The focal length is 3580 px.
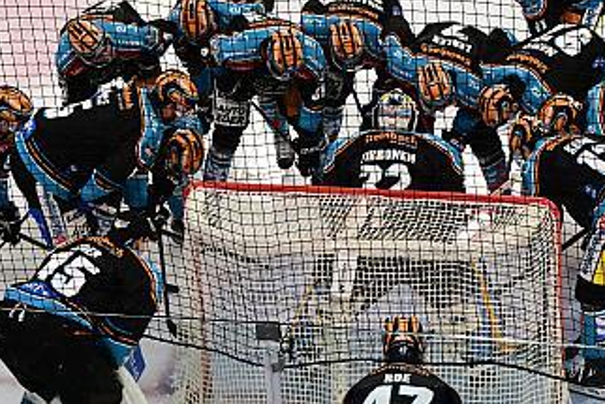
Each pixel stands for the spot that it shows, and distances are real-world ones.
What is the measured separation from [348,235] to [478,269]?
0.48 metres

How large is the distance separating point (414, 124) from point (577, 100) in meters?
0.75

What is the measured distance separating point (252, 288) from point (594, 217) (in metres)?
1.24

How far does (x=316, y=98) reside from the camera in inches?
578

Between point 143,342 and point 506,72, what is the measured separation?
68.7 inches

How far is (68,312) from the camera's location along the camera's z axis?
11.0 metres

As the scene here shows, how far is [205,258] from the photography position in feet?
39.7

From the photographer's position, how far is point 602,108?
13.3 metres

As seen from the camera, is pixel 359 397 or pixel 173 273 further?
pixel 173 273

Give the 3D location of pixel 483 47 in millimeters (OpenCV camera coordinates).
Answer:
(726, -617, 14321)

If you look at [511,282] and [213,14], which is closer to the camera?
[511,282]

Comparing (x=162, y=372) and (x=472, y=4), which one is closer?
(x=162, y=372)

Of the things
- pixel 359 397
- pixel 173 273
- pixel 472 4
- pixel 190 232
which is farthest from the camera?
pixel 472 4

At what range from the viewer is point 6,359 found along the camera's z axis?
1126 centimetres

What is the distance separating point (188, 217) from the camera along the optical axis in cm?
1220

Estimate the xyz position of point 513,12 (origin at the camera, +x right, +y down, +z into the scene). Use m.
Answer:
(1.16, -1.04, 19.57)

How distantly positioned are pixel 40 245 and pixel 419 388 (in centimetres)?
485

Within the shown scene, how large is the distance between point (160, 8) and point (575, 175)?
7.47 m

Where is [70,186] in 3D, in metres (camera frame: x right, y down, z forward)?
(-0.86, -0.06, 13.26)

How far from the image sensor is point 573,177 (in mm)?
12363

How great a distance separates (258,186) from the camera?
1218 centimetres

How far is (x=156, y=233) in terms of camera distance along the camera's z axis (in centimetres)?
1315

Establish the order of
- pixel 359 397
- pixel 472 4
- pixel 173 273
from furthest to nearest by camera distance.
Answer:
1. pixel 472 4
2. pixel 173 273
3. pixel 359 397
